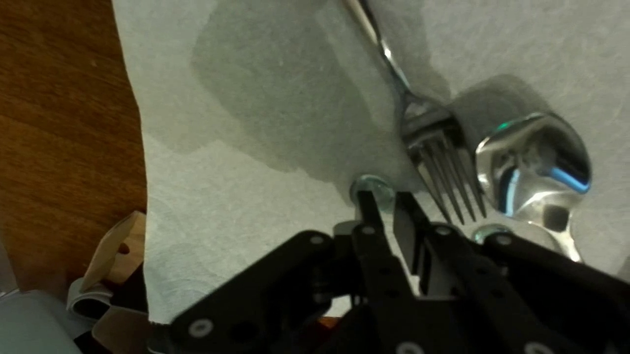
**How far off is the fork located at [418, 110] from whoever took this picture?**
Estimated at 15.1 cm.

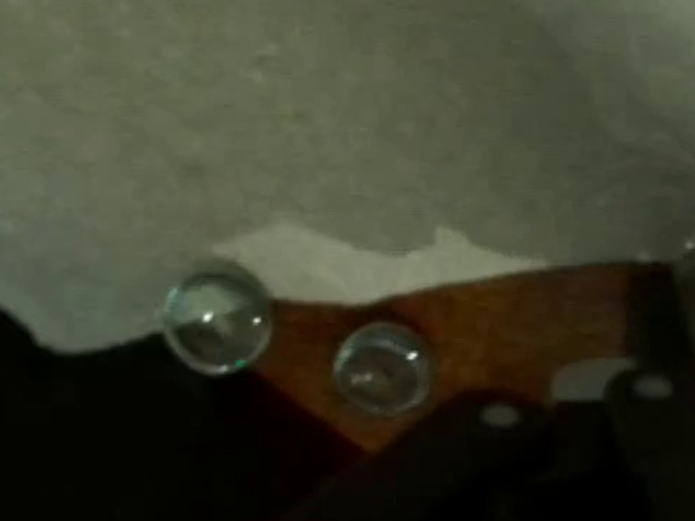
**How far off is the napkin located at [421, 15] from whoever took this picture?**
Estimated at 15.6 cm.

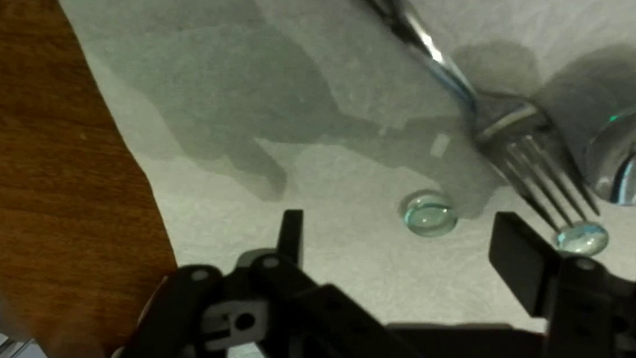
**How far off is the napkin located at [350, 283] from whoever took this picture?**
Estimated at 21.6 cm.

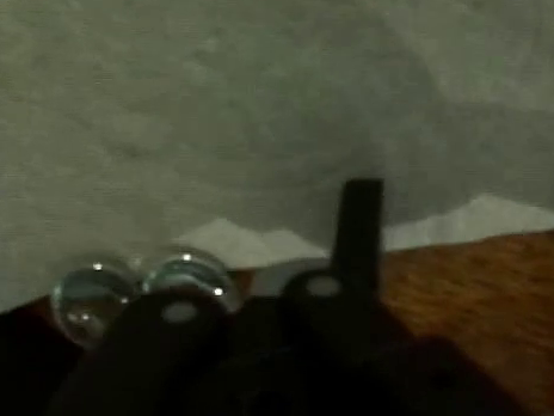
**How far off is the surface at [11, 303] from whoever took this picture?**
Estimated at 18.9 cm.

